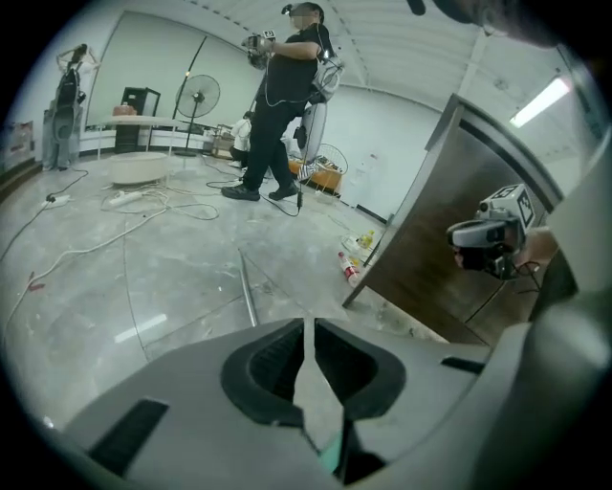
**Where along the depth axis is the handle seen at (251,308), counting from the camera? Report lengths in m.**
0.366 m

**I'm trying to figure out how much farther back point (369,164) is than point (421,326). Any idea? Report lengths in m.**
1.961 m

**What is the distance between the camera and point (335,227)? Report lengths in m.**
1.291 m

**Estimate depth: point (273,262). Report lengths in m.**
0.568 m

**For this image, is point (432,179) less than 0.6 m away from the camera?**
Yes

